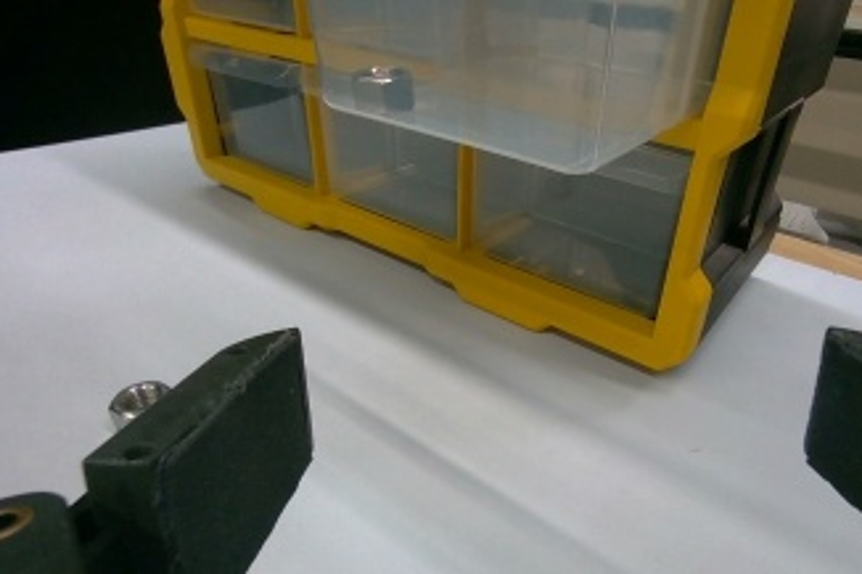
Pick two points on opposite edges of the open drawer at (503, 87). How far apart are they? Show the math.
Physical size ≈ 13.9 cm
Endpoints: (321, 87), (709, 87)
Size in the image = 709 - 321 = 388 px
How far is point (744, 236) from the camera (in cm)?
28.3
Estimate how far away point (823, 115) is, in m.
1.17
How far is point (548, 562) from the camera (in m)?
0.19
